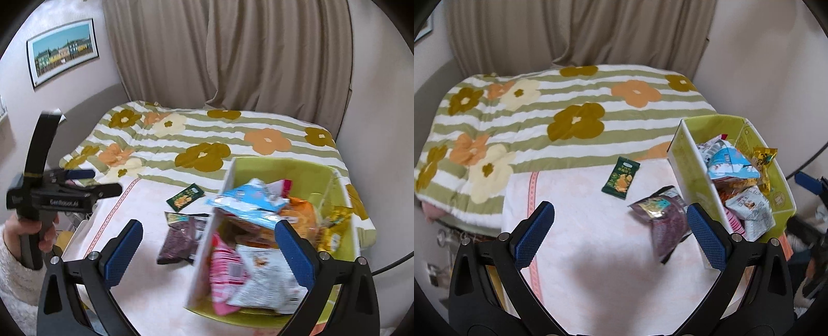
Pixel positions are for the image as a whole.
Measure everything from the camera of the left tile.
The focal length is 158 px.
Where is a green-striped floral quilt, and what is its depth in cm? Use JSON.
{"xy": [207, 144], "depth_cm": 91.3}
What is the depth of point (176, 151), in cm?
89.0
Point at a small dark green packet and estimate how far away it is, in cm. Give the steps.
Pixel: (185, 197)
Edge pixels: (171, 207), (200, 188)
Apparent span = √((200 - 171)² + (207 - 188)²) = 35 px
Real span ≈ 9.6 cm
Depth = focal length × real span / apparent span = 158 × 9.6 / 35 = 43.3 cm
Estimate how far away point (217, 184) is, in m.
0.692
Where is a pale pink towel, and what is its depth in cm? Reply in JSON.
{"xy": [145, 206], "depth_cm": 41.7}
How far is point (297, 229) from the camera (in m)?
0.216
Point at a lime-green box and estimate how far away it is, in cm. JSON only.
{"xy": [307, 170], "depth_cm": 31.0}
